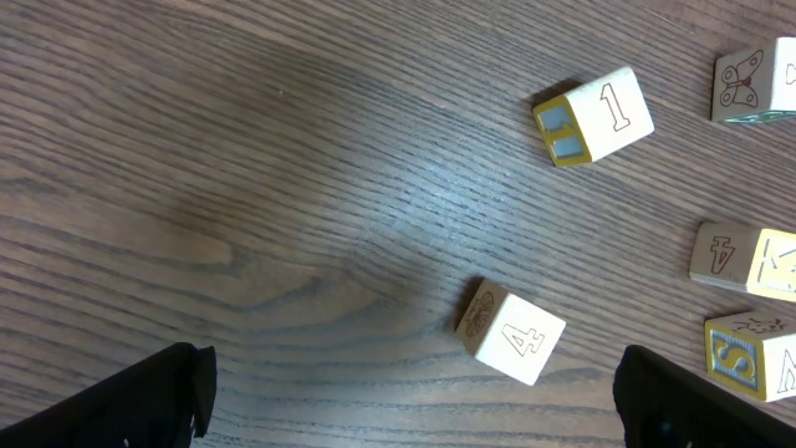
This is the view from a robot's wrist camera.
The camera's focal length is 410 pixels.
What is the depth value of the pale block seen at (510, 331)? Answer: About 6.4 inches.
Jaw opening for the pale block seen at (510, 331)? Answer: About 1.5 inches.
